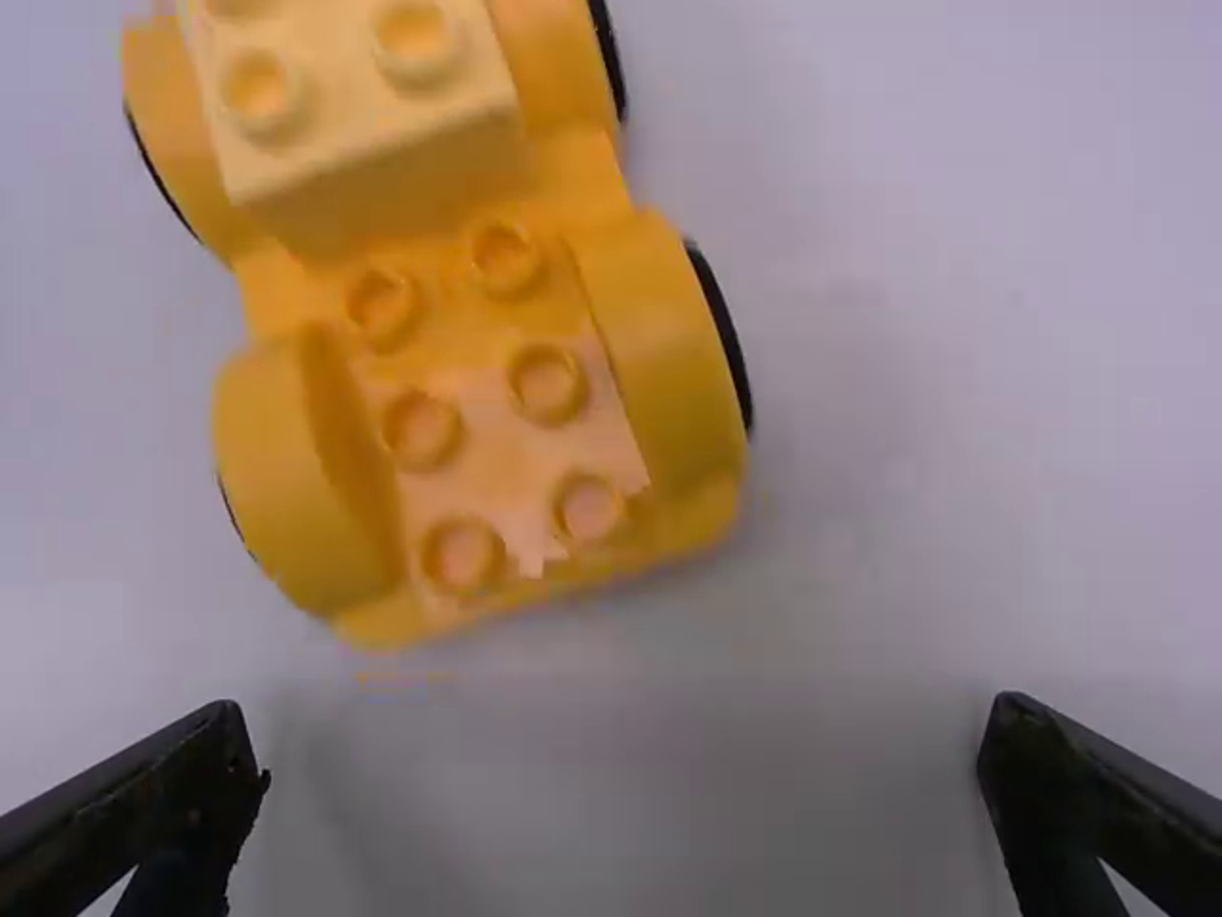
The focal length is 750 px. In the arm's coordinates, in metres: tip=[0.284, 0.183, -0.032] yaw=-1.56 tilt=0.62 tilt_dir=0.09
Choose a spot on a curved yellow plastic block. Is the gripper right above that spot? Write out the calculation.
Curved yellow plastic block: at (478, 419)
Spot straight below the gripper: (622, 729)
Offset right in the image ≈ -0.016 m
Offset up in the image ≈ 0.039 m
Image right, in the arm's axes = (cos(yaw), sin(yaw)) = (cos(-1.56), sin(-1.56)) = (0.011, -1.000)
Image up, in the arm's axes = (-sin(yaw), cos(yaw)) = (1.000, 0.011)
Move = offset right × image right + offset up × image up = -0.016 × (0.011, -1.000) + 0.039 × (1.000, 0.011) = (0.039, 0.016) m
Target = tip + move = (0.284, 0.183) + (0.039, 0.016) = (0.323, 0.199) m
Length of the move = √(0.039² + 0.016²) = 0.042 m
Lined up (within 0.02 m)? 0.042 ≥ 0.02, so no
